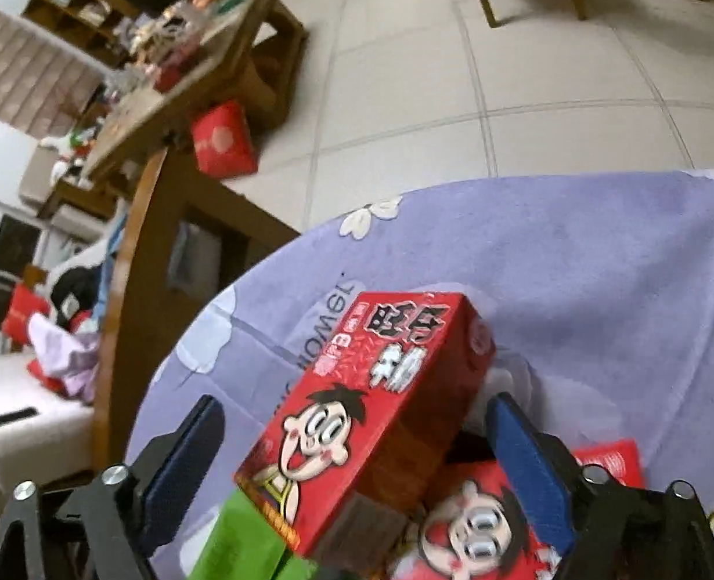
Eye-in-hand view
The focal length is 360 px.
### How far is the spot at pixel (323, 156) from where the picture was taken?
121.1 centimetres

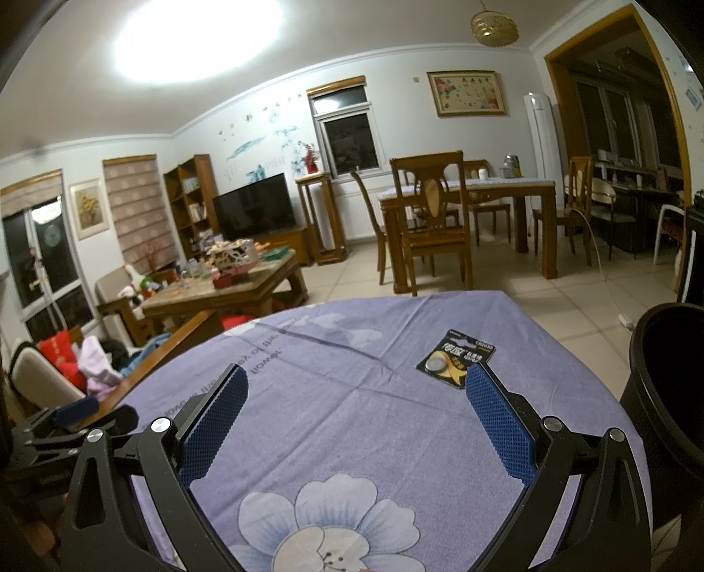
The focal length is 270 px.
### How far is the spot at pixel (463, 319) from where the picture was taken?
30.1 centimetres

